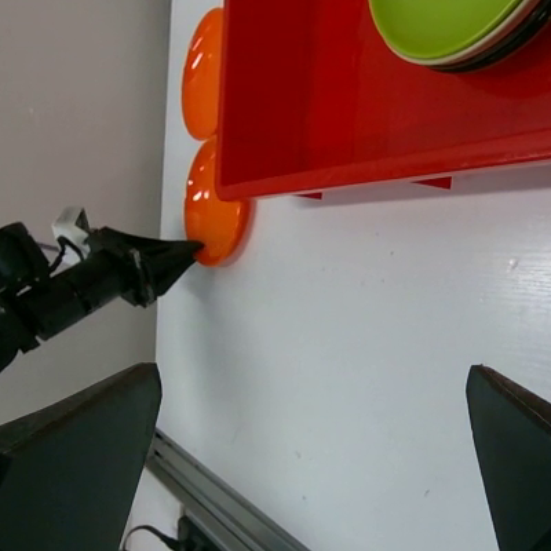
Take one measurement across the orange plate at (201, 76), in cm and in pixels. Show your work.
Physical span ≈ 14.4 cm
Edge pixels: (199, 138), (204, 17)
Span in pixels = √((204 − 199)² + (138 − 17)²) = 121 px
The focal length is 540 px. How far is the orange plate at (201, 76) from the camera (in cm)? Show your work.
Distance = focal length × physical span ÷ span in pixels = 540 × 14.4 ÷ 121 = 64.3 cm
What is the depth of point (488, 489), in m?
0.129
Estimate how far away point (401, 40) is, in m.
0.339
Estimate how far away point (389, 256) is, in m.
0.419
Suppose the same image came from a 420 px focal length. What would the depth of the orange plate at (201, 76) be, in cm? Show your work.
Distance = focal length × physical span ÷ span in pixels = 420 × 14.4 ÷ 121 = 50.0 cm
